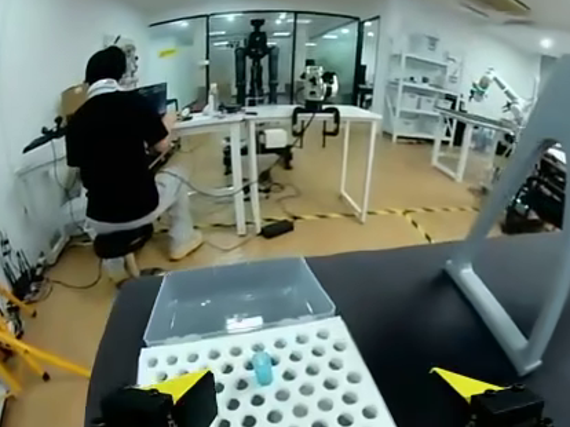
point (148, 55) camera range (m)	4.41
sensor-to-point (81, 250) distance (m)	1.78
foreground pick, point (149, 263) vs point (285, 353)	point (285, 353)
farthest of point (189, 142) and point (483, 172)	point (189, 142)
